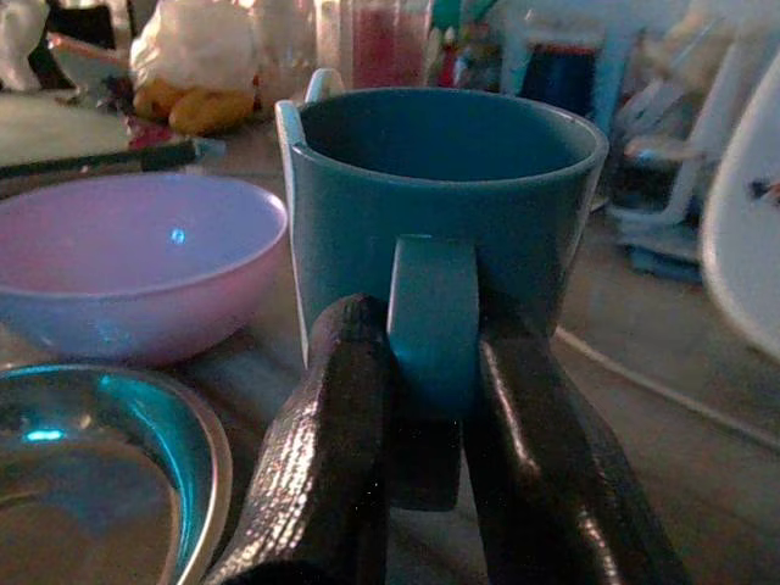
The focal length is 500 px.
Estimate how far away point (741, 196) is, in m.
0.224
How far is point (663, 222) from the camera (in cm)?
37.7
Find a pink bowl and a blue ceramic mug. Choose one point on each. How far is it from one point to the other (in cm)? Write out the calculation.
Pink bowl: pixel (139, 268), depth ≈ 27.0 cm
Blue ceramic mug: pixel (440, 201), depth ≈ 8.6 cm
Gap in the image plane ≈ 14.6 cm
Depth gap = 27.0 - 8.6 = 18.4 cm
Straight-line distance = √(gap in the image plane² + depth gap²) = √(14.6² + 18.4²) = 23.5 cm
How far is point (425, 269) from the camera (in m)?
0.080
